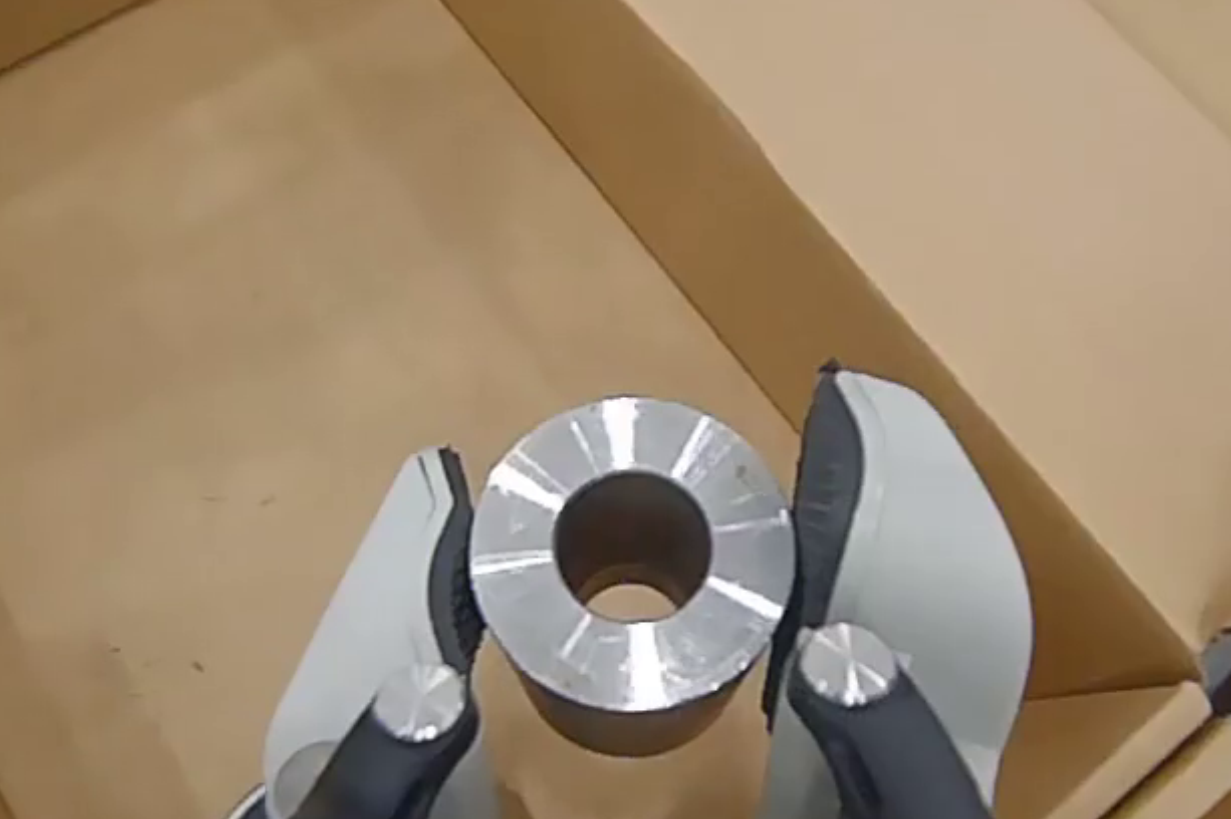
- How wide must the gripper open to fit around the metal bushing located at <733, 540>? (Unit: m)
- around 0.038m
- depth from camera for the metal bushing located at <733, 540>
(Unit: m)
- around 0.115m
